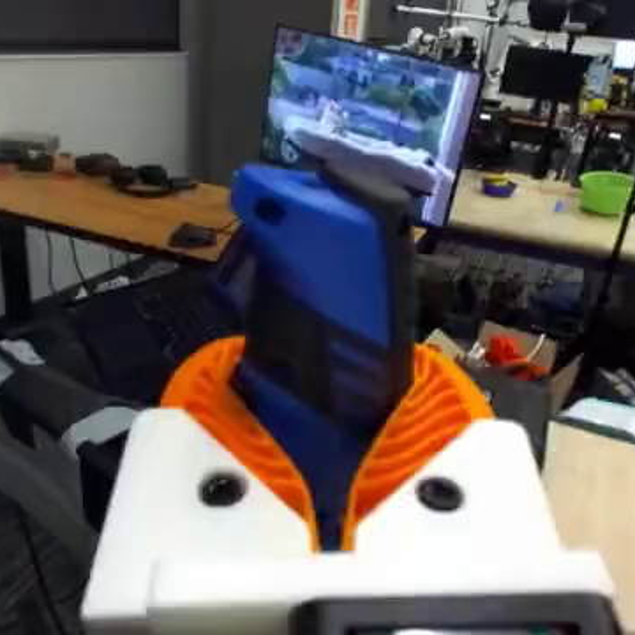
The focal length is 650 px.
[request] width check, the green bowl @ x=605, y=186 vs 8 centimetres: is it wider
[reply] Yes.
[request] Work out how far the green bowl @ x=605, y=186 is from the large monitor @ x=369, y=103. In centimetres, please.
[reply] 128.9 centimetres.
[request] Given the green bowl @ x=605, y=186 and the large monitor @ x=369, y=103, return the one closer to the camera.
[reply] The large monitor.
